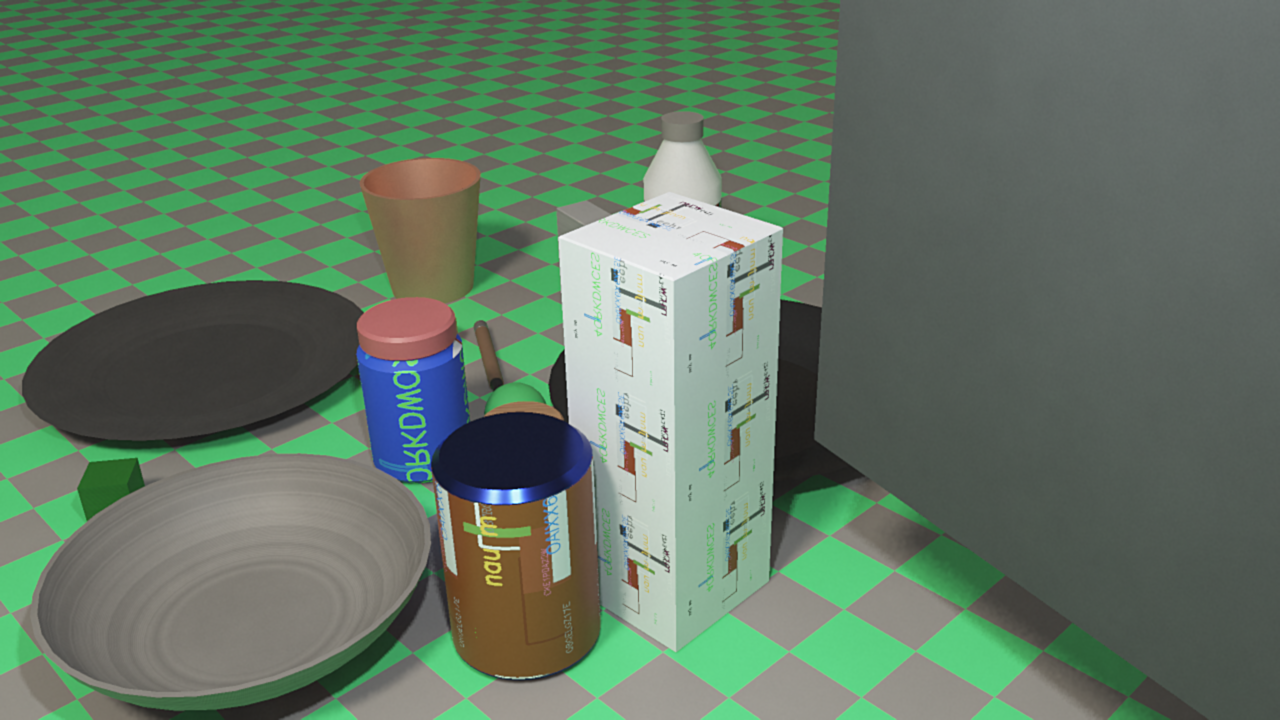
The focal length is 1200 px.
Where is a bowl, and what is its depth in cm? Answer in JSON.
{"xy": [232, 581], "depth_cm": 63.8}
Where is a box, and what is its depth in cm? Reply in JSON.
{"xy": [675, 405], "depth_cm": 52.1}
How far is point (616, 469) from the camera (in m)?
0.57
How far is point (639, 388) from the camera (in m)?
0.53
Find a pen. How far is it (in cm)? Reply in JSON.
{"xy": [488, 355], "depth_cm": 83.9}
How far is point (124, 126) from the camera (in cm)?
134.9
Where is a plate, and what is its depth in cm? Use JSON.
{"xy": [194, 360], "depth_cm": 85.4}
